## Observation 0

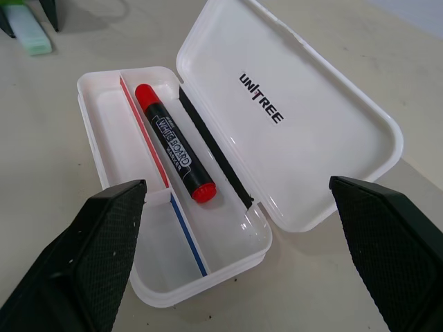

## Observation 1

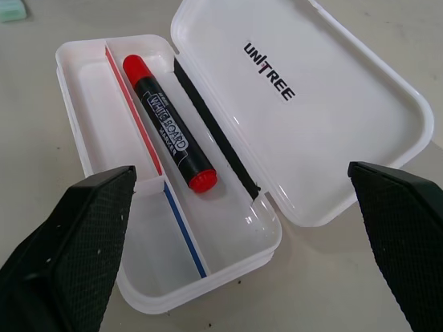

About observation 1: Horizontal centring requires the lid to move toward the left.
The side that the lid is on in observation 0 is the right.
